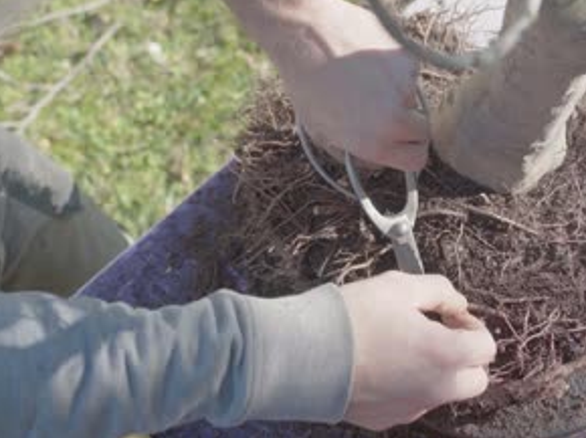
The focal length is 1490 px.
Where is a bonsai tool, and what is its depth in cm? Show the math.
Position in the image: (374, 214)
Endpoints: (296, 126), (425, 271)
Size in pixels = √((425 − 296)² + (271 − 126)²) = 194 px
True size ≈ 13.0 cm
Depth = focal length × true size / size in pixels = 1490 × 13.0 / 194 = 99.8 cm
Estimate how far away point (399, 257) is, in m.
1.004
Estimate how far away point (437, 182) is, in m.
1.045
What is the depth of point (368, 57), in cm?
98.5
